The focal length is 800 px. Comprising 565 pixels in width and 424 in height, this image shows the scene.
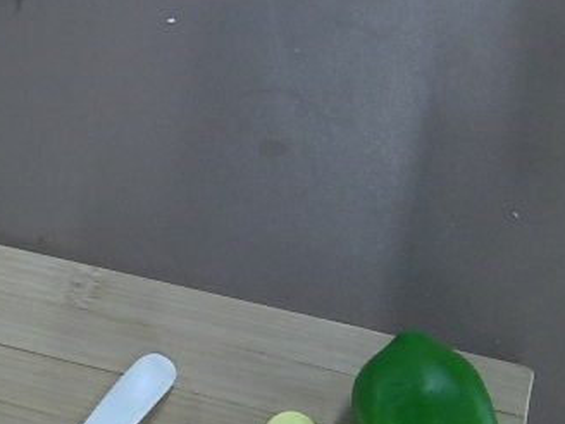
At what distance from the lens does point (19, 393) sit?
31.6 cm

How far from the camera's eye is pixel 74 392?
317mm

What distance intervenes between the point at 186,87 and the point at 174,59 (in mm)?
16

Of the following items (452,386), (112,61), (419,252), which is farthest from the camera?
(112,61)

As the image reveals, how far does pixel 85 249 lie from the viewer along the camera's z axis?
1.151 feet

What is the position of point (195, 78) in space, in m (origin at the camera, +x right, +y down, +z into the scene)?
(-0.041, -0.063, 0.379)

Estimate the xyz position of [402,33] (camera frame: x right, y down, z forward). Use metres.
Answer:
(0.056, -0.084, 0.390)

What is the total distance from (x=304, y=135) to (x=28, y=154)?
12.8 cm

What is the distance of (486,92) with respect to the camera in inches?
15.03

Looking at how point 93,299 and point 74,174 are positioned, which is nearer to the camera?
point 93,299

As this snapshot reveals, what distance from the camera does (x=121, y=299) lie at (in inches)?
12.97

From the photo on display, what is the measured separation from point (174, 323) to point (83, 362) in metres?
0.04

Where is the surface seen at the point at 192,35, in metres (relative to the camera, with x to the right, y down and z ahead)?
(-0.044, -0.085, 0.386)

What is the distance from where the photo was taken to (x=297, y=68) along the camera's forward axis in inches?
15.07

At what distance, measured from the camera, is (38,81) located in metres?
0.38

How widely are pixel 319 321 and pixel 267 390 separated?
0.117ft

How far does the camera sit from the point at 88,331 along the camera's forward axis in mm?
324

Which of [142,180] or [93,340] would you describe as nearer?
[93,340]

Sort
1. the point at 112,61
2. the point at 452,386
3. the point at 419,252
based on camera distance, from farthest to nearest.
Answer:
the point at 112,61 → the point at 419,252 → the point at 452,386

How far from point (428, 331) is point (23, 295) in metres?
0.17

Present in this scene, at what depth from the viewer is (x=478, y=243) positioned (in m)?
0.36

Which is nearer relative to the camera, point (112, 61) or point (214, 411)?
point (214, 411)

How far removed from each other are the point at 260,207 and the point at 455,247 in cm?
8.7
